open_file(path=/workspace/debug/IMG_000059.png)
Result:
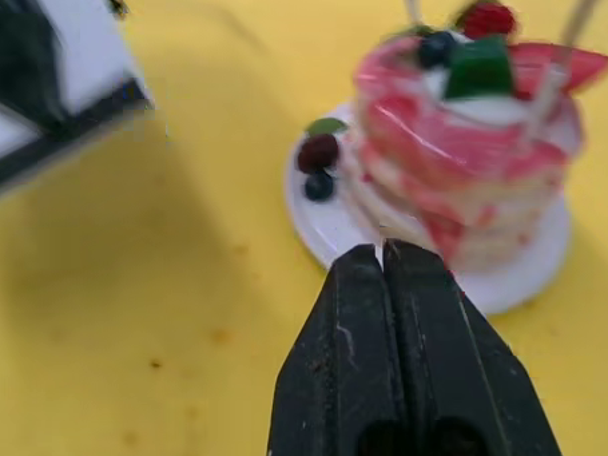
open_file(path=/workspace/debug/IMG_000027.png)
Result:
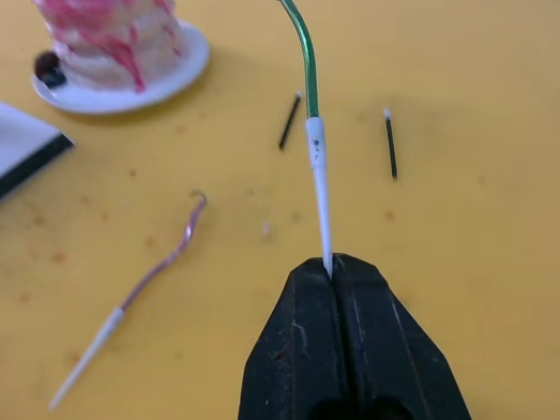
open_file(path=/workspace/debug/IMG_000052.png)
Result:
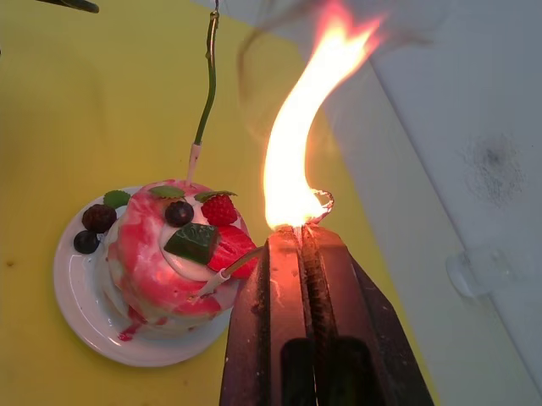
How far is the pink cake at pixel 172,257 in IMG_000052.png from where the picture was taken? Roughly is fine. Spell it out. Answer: Sixteen centimetres.
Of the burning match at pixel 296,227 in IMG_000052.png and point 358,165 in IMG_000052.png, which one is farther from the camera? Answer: Point 358,165 in IMG_000052.png.
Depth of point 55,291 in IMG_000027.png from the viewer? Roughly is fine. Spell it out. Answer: Twenty centimetres.
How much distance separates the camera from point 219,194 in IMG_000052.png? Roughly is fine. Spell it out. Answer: Eighteen centimetres.
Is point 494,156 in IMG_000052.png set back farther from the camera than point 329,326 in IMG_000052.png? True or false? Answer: True.
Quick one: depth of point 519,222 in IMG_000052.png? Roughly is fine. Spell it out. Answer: Fifty-three centimetres.
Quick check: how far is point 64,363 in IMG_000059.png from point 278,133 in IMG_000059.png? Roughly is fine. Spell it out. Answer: Fourteen centimetres.
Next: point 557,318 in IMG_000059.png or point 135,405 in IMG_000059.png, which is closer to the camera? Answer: Point 135,405 in IMG_000059.png.
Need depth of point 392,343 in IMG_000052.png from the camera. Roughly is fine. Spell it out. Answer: Six centimetres.
